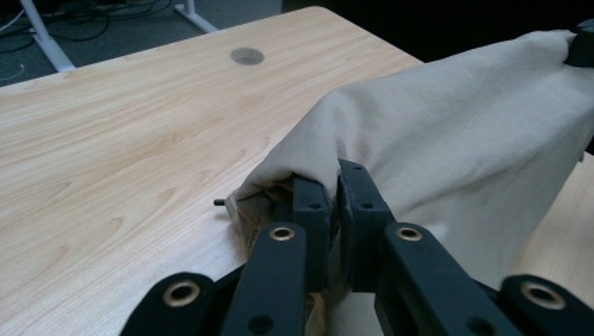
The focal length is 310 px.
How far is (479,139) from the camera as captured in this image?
159 mm

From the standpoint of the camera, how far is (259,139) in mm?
347

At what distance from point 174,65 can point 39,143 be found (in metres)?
0.19

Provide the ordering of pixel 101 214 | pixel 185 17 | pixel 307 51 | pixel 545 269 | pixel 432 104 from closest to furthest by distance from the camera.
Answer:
pixel 432 104, pixel 101 214, pixel 545 269, pixel 307 51, pixel 185 17

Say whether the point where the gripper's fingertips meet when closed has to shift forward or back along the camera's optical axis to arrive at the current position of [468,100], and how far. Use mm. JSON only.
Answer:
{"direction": "forward", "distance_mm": 52}

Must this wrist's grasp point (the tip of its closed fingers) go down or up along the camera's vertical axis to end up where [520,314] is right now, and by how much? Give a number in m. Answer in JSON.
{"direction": "down", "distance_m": 0.019}

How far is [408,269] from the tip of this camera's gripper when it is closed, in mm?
56

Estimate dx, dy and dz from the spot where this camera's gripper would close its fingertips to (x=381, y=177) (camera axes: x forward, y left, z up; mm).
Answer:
(7, -24, 4)

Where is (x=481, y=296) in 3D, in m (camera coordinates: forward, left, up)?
(0.053, -0.032, -0.022)

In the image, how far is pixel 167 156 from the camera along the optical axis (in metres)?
0.31

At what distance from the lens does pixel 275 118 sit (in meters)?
0.37

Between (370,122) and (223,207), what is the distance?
7.56 inches

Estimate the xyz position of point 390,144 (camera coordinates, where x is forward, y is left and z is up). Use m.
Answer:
(0.126, -0.038, 0.010)

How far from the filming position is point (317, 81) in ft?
1.44

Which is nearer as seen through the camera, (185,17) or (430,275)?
(430,275)

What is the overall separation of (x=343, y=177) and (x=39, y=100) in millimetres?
396

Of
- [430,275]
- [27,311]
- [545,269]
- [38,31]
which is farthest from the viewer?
[38,31]

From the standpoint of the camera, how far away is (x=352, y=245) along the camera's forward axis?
7.9cm

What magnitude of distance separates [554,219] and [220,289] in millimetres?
401

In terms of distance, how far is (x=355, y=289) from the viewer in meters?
0.08

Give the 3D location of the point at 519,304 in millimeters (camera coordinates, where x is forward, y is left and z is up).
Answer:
(55, -40, -25)

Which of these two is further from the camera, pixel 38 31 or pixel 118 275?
pixel 38 31

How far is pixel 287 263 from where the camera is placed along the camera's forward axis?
6.3 cm

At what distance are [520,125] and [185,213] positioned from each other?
10.10 inches

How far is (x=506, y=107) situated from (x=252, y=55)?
36.9cm

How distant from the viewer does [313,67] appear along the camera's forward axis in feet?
1.51

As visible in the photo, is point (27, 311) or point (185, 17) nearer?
point (27, 311)
